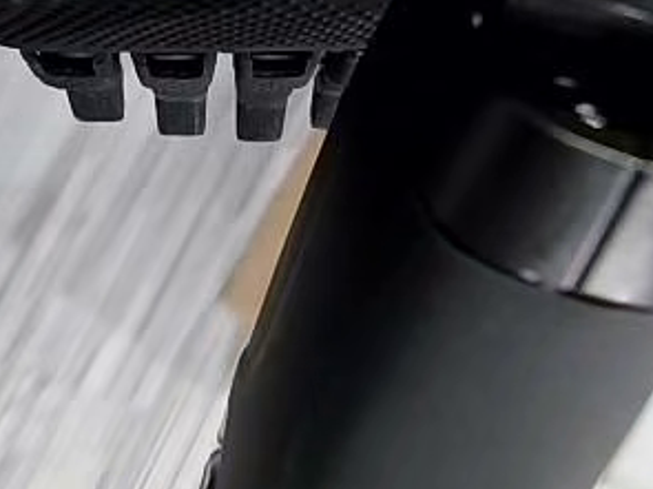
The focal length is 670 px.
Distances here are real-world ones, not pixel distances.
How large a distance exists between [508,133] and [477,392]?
0.095 ft

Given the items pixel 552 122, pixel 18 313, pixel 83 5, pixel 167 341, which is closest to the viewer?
pixel 552 122

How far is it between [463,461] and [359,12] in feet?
0.18

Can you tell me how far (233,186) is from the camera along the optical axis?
102.5cm

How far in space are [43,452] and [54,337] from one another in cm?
17.1

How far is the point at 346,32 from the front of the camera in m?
0.09

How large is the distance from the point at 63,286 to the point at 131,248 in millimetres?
109

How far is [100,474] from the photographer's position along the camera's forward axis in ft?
3.28

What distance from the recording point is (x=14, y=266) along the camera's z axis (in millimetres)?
742

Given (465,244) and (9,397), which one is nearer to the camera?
(465,244)

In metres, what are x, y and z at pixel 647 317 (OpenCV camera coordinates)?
(0.031, 0.007, 0.071)

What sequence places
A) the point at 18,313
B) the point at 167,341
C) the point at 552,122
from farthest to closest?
the point at 167,341
the point at 18,313
the point at 552,122

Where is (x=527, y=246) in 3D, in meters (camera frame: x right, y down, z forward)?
(0.018, 0.000, 0.066)

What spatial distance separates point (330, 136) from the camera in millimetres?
78

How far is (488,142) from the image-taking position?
2.50 inches

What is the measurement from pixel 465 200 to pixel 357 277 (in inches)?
0.62

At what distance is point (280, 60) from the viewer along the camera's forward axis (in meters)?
0.13

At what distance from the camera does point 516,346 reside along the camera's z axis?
72 mm

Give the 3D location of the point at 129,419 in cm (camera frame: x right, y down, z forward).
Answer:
(-29.5, 26.2, 100.7)

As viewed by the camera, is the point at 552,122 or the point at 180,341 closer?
the point at 552,122

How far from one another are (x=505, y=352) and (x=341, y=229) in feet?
0.07

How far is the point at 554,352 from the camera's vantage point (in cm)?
7.3

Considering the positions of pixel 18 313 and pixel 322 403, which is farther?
pixel 18 313
